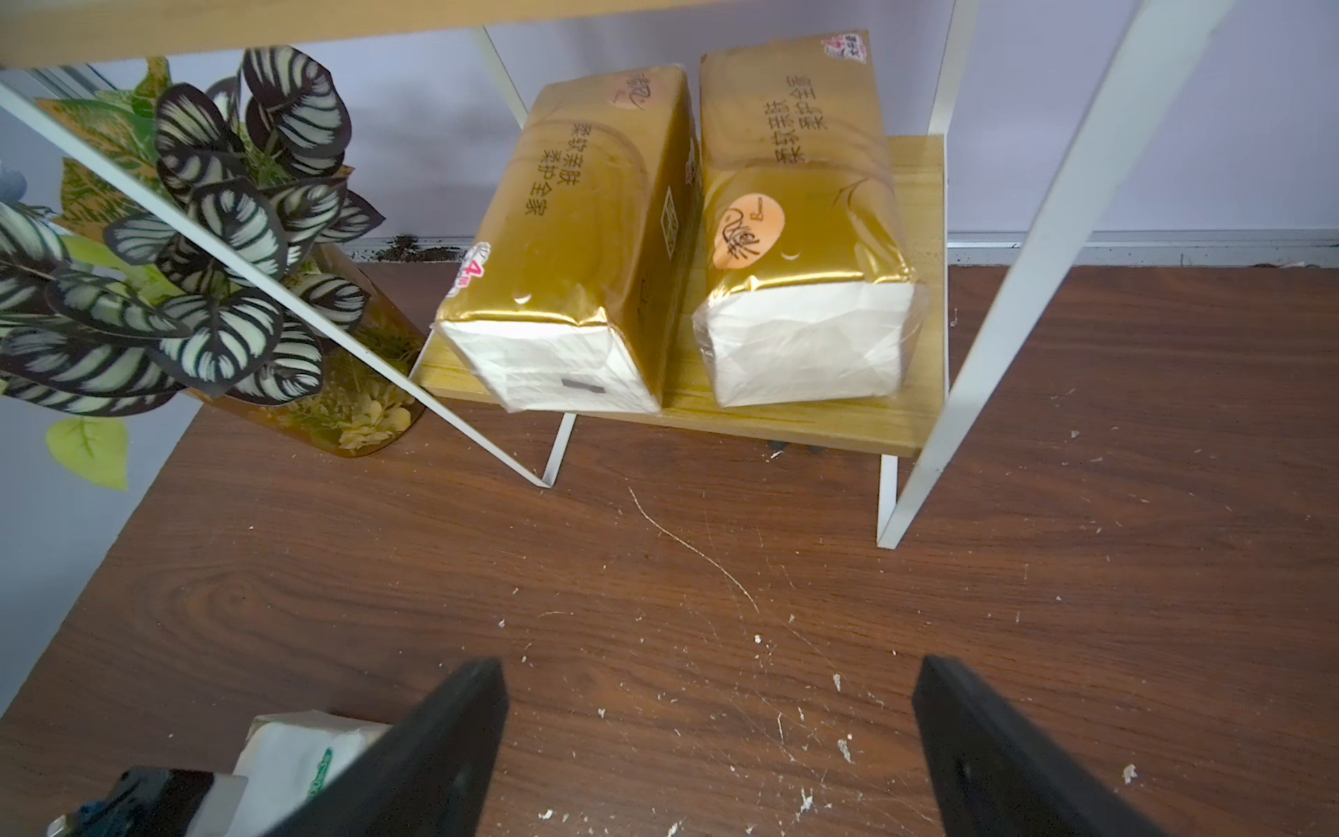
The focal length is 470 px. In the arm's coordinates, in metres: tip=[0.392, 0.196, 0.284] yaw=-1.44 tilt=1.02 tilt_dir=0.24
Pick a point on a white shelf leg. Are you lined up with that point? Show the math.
White shelf leg: pixel (1169, 33)
Going straight down, the gripper lands at: (765, 715)
Error right in the picture: about 0.086 m
Error up in the picture: about 0.081 m
Picture right, in the arm's axes = (cos(yaw), sin(yaw)) = (cos(-1.44), sin(-1.44)) = (0.130, -0.991)
Picture up, in the arm's axes = (-sin(yaw), cos(yaw)) = (0.991, 0.130)
Move = error right * picture right + error up * picture up = 0.086 * (0.130, -0.991) + 0.081 * (0.991, 0.130) = (0.091, -0.075) m
New position = tip + move = (0.392, 0.196) + (0.091, -0.075) = (0.483, 0.121) m
Distance to move = sqrt(0.091^2 + (-0.075)^2) = 0.118 m
Lined up (within 0.02 m)? 0.118 >= 0.02, so no
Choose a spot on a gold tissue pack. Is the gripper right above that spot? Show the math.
Gold tissue pack: pixel (560, 306)
Going straight down, the gripper lands at: (765, 715)
Error right in the picture: about -0.054 m
Error up in the picture: about 0.119 m
Picture right, in the arm's axes = (cos(yaw), sin(yaw)) = (cos(-1.44), sin(-1.44)) = (0.130, -0.991)
Picture up, in the arm's axes = (-sin(yaw), cos(yaw)) = (0.991, 0.130)
Move = error right * picture right + error up * picture up = -0.054 * (0.130, -0.991) + 0.119 * (0.991, 0.130) = (0.111, 0.069) m
New position = tip + move = (0.392, 0.196) + (0.111, 0.069) = (0.503, 0.265) m
Distance to move = sqrt(0.111^2 + 0.069^2) = 0.131 m
Lined up (within 0.02 m)? 0.131 >= 0.02, so no
